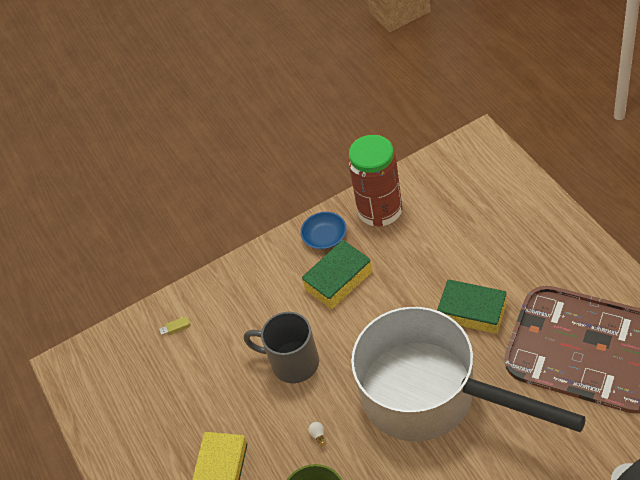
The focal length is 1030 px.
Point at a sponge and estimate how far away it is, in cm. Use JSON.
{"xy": [337, 274], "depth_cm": 162.0}
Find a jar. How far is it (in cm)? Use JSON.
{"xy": [375, 180], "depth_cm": 161.0}
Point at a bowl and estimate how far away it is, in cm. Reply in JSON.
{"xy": [323, 230], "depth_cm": 171.7}
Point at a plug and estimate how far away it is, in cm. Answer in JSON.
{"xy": [175, 326], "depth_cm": 163.5}
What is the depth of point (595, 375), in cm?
148.5
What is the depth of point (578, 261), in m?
1.611
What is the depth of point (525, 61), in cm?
279.9
